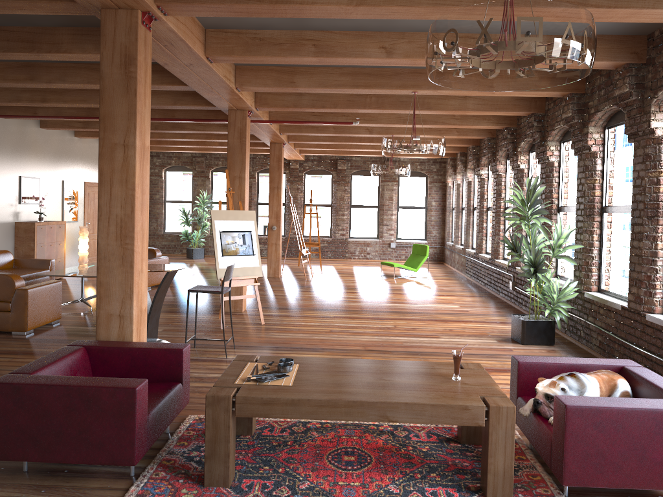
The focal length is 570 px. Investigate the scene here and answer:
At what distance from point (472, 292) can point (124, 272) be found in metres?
8.57

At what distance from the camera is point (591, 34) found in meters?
2.58

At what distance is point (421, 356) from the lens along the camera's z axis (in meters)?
6.41

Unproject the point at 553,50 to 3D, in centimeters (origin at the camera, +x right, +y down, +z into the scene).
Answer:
(96, -74, 248)

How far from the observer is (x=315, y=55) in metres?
5.70

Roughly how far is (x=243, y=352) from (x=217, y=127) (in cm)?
640

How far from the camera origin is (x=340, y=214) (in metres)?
17.9

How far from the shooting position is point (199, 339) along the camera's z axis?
632 centimetres

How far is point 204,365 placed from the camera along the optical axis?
5808 mm

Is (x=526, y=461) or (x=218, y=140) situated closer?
(x=526, y=461)

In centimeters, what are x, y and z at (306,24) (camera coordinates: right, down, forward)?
(-24, -190, 550)

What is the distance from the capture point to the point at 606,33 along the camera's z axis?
555cm

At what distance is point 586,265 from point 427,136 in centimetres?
253

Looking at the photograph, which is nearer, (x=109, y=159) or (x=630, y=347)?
(x=109, y=159)

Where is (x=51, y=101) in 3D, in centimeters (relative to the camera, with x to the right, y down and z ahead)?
(-429, -184, 878)

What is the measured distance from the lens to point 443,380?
3.66m

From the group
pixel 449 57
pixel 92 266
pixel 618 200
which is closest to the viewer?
pixel 449 57

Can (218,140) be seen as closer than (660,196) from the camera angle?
No

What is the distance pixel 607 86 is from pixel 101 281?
564 cm

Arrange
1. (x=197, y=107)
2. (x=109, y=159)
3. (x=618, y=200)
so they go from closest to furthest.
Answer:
(x=109, y=159), (x=618, y=200), (x=197, y=107)

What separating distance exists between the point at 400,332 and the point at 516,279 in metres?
3.23

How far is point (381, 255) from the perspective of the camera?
17.9 metres

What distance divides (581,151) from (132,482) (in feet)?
20.6
